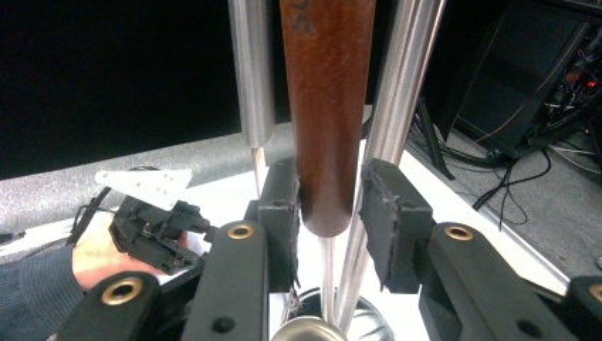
How far back is the point at (193, 50) relative to the steel handle at (250, 71), as seen by the camera, in centimeters? A rough figure will do. 100 cm
Could you estimate how far the point at (504, 130) is from the camera, in centimeters? A rough figure will do. 144 cm
Depth check: is the point at (543, 37) in front of the point at (288, 236) from the camera's point of view? no
how much further is the point at (75, 206) than the point at (426, 46) from the cam
(in centimeters) A rough figure will do. 110 cm
